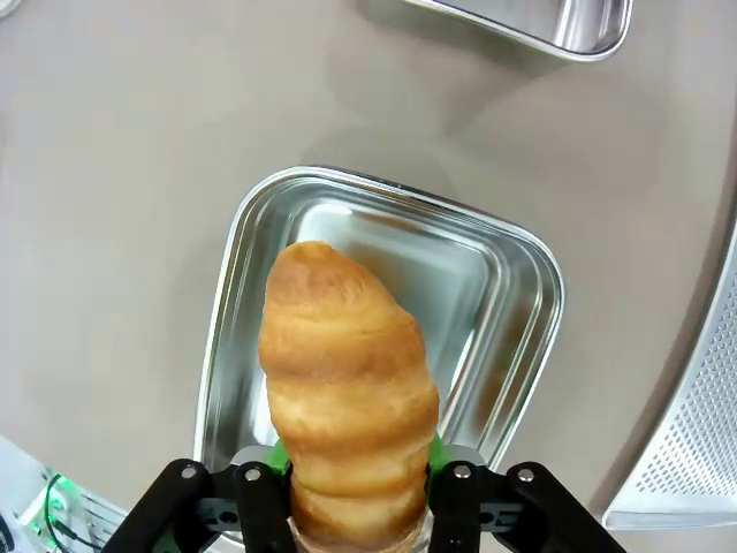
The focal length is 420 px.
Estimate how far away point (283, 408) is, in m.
0.10
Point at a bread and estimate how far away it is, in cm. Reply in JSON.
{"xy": [351, 391], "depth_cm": 9.5}
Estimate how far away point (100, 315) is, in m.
0.21
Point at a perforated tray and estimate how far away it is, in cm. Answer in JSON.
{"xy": [682, 483], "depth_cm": 23.0}
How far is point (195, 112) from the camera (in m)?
0.18
